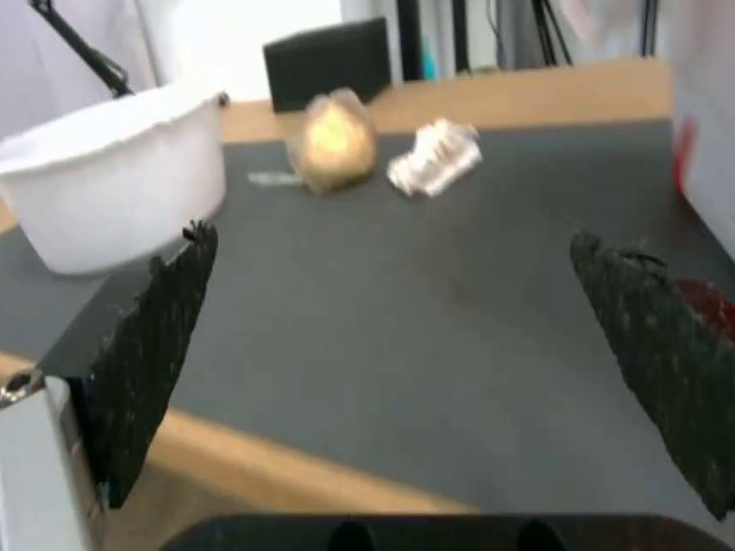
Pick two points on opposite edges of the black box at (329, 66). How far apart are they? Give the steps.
Actual span ≈ 22.0 cm
Opposite edges: (269, 77), (388, 57)
Span in the image = √((388 − 269)² + (77 − 57)²) = 121 px
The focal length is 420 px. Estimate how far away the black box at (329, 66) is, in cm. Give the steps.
Distance from the camera = focal length × actual span ÷ span in the image = 420 × 22.0 ÷ 121 = 76.4 cm
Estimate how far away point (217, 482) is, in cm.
22.8
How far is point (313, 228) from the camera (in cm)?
37.9
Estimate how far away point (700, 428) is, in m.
0.077
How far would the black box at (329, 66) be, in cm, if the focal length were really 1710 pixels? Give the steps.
Distance from the camera = focal length × actual span ÷ span in the image = 1710 × 22.0 ÷ 121 = 310.9 cm
